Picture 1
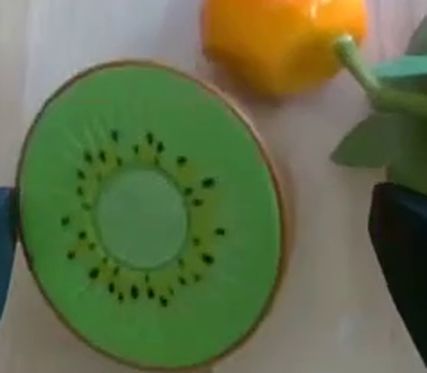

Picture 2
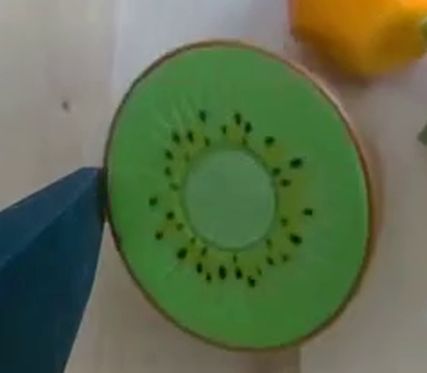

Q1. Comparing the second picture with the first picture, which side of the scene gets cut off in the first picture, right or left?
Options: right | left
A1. left

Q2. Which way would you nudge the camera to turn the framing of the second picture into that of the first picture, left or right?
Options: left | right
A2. right

